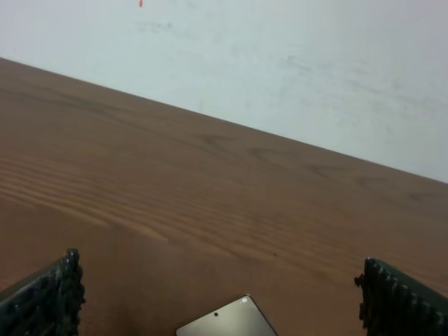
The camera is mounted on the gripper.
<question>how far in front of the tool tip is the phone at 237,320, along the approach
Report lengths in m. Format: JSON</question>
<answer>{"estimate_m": 0.099}</answer>
